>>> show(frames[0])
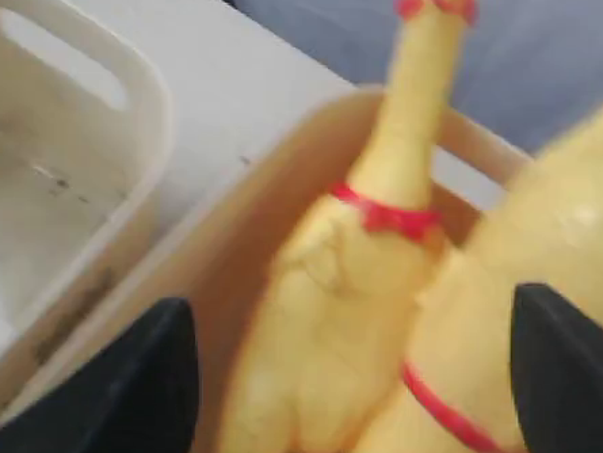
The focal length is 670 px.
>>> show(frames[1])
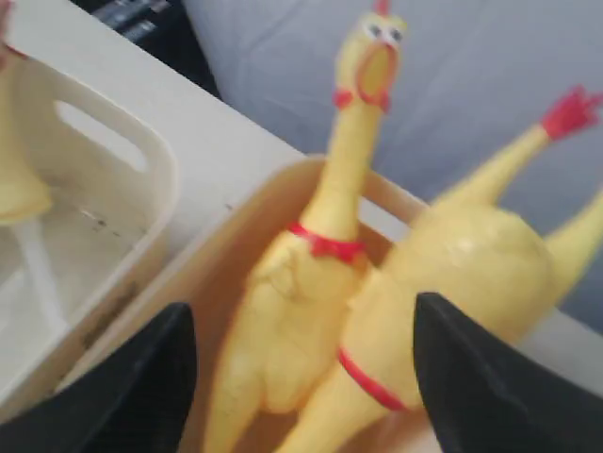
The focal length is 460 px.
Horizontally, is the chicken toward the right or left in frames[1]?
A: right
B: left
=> A
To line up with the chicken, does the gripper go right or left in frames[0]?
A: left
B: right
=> B
